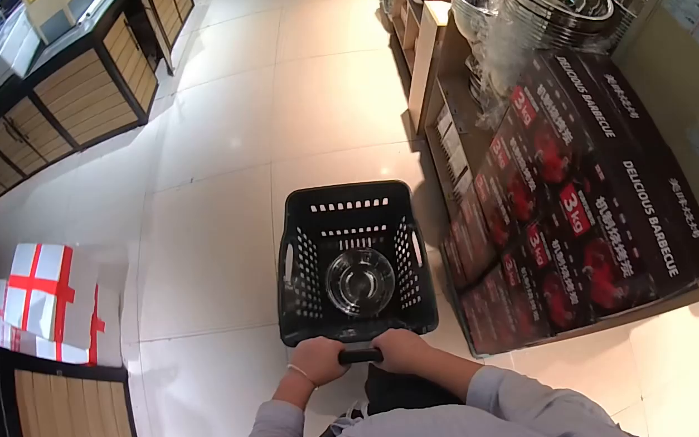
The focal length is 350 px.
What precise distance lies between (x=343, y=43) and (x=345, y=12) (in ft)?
1.01

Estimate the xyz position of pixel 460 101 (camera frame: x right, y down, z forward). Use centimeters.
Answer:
(42.1, -47.5, 126.4)

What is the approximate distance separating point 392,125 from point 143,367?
5.748 ft

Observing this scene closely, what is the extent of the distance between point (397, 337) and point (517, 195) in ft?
1.42

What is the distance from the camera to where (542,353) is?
1289mm

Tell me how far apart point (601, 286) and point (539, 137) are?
30.8 centimetres

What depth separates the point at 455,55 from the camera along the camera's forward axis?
1.15m

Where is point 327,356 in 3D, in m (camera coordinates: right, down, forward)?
(-0.042, 0.221, 0.532)

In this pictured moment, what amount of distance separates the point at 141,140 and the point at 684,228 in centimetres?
252.3

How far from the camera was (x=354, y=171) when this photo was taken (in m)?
1.69

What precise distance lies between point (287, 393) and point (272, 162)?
139.2cm

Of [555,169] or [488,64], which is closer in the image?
[555,169]

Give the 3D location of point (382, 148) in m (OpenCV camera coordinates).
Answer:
(0.163, -0.360, 1.739)

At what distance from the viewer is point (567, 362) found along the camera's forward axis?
124.9 centimetres

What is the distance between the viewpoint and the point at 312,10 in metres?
2.12

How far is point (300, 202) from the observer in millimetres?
1094

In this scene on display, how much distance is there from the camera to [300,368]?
513mm

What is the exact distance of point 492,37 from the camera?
2.254ft

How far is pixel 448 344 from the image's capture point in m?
1.30
